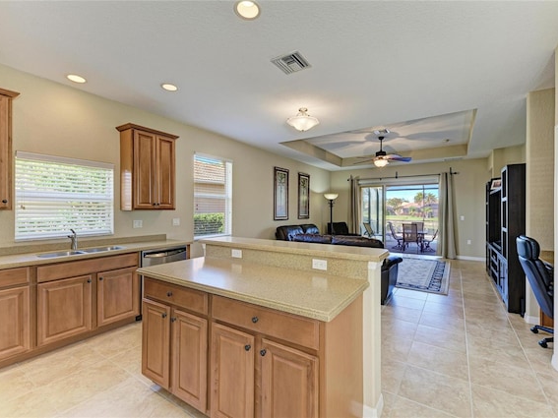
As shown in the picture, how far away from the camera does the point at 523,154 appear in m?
5.15

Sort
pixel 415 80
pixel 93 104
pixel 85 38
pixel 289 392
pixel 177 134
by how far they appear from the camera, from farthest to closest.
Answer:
1. pixel 177 134
2. pixel 93 104
3. pixel 415 80
4. pixel 85 38
5. pixel 289 392

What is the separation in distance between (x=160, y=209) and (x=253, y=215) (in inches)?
89.5

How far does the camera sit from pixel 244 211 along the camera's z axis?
571cm

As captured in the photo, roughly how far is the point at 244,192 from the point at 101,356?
3.66 m

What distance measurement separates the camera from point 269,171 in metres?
6.41

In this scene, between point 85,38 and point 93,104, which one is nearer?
point 85,38

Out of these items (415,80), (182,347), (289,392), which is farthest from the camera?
(415,80)

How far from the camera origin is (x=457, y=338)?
2.81 meters

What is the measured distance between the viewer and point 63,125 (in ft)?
10.6

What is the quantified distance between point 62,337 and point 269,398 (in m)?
2.51

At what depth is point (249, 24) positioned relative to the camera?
206 centimetres

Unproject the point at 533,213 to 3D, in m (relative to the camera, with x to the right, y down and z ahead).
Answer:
(2.95, 0.06, 2.93)

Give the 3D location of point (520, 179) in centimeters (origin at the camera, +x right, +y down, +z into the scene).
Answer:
(323, -40, 340)

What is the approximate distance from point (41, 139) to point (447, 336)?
4.98 metres

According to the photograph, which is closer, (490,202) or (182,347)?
(182,347)

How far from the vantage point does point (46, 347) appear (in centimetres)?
271

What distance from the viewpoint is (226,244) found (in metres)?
2.53

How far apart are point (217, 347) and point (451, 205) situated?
7424mm

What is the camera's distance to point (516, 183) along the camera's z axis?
3421 millimetres

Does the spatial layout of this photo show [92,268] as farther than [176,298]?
Yes

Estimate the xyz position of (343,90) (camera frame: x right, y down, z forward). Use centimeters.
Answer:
(78, -141, 315)

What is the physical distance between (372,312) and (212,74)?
2.72 m
